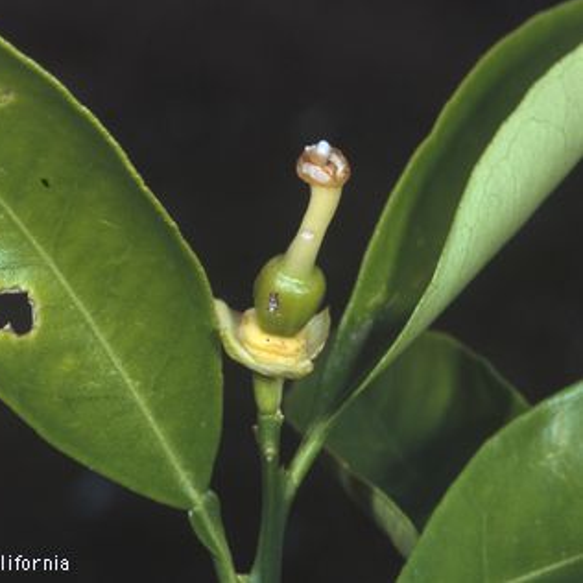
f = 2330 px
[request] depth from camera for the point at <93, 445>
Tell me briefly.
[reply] It's about 7.4 inches away.
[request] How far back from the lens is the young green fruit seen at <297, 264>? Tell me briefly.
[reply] The depth is 7.0 inches.
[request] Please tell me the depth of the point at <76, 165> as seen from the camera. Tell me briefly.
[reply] About 7.1 inches.
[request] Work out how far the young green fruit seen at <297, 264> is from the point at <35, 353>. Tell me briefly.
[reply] Approximately 0.9 inches.
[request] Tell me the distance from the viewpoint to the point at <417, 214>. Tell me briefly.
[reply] About 7.4 inches.
